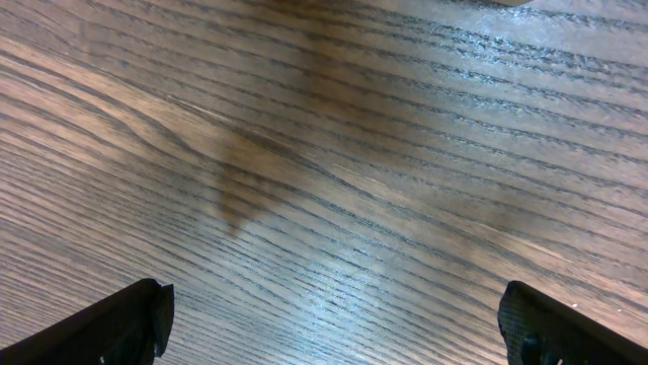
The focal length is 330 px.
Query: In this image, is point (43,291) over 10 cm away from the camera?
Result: Yep.
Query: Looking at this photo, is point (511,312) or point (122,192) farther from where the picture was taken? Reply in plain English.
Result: Comparing point (122,192) and point (511,312), the more distant object is point (122,192).
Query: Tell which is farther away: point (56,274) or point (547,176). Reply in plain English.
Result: Of point (56,274) and point (547,176), the one farther from the camera is point (56,274).
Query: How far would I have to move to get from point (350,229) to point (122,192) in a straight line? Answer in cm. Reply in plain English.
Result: The distance from point (350,229) to point (122,192) is 8.5 cm.
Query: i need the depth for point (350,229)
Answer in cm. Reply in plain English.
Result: As far as I can tell, point (350,229) is 11.5 cm from the camera.
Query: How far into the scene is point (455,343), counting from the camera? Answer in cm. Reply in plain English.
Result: Seen from the camera, point (455,343) lies at a depth of 12.7 cm.
